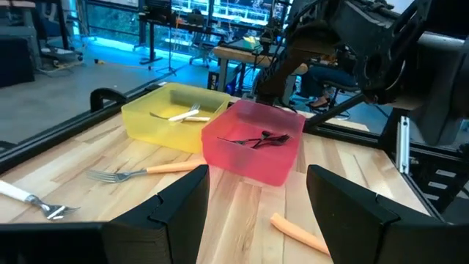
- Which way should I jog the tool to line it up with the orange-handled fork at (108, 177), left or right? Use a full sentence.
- The orange-handled fork at (108, 177) is positioned to the gripper's left.
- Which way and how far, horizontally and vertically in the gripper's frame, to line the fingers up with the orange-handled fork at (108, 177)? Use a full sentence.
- Aligning the claw with the orange-handled fork at (108, 177) in gripper coordinates takes 22.7 cm left and 14.7 cm down.
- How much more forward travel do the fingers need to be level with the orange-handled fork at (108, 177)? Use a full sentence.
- The axial distance from the jaws to the orange-handled fork at (108, 177) is 25.0 cm.
